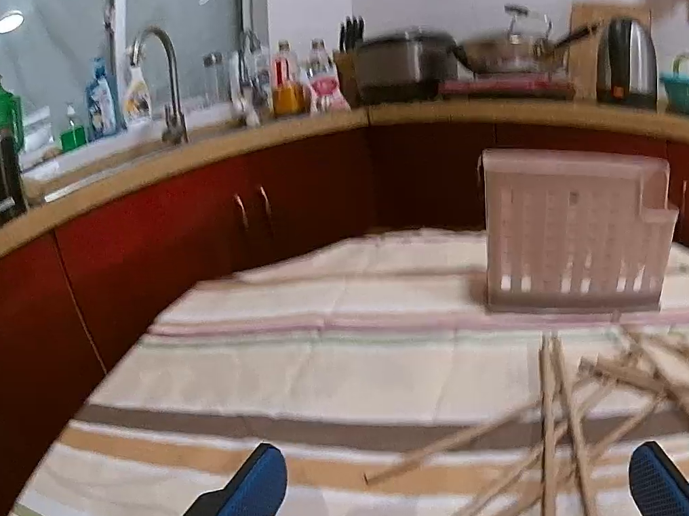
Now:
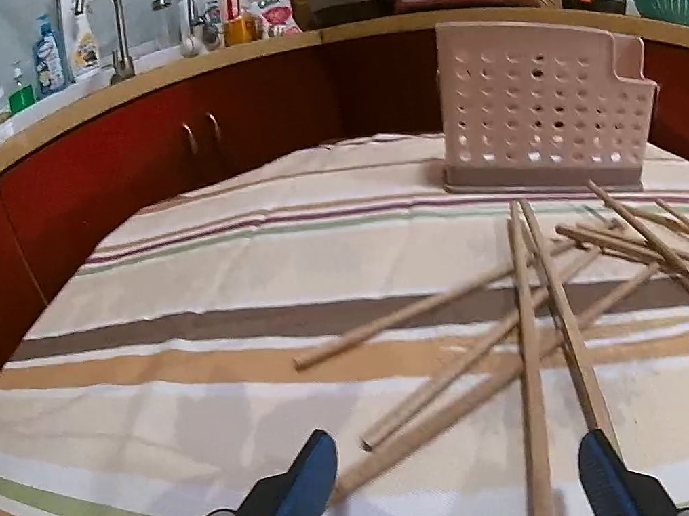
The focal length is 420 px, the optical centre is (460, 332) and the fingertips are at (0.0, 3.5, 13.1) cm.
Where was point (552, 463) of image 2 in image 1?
out of view
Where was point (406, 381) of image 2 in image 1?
[454, 499]
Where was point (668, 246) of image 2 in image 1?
[672, 378]
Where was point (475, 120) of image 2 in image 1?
[516, 251]
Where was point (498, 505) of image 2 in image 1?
out of view
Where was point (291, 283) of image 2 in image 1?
[353, 397]
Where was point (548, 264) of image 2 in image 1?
[569, 400]
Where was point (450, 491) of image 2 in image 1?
out of view
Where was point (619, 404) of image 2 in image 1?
out of view
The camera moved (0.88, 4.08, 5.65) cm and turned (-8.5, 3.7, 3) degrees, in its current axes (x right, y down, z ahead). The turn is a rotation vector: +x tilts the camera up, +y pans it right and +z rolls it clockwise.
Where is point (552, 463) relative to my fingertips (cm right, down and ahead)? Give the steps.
In image 1: out of view, so can't triangulate
Depth by eye ~ 15.2 cm
Right of the camera ~ 3.5 cm
Down from the camera ~ 5.0 cm
From the fingertips = (right, down, depth) - fingertips = (3.5, 5.0, 15.2) - (0.0, 3.5, 13.1) = (3.5, 1.5, 2.1) cm
Would the fingertips close on that exact spot? no
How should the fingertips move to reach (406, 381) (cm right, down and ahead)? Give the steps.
In image 1: (454, 499)
Lens distortion: too large to triangulate
Depth by eye ~ 18.5 cm
Right of the camera = (x - centre x) * depth / focal length = (406 - 460) * 18.5 / 420 = -2.4 cm
Down from the camera = (y - centre y) * depth / focal length = (381 - 332) * 18.5 / 420 = 2.2 cm
From the fingertips = (right, down, depth) - fingertips = (-2.4, 2.2, 18.5) - (0.0, 3.5, 13.1) = (-2.4, -1.3, 5.4) cm
Would the fingertips close on that exact spot? no
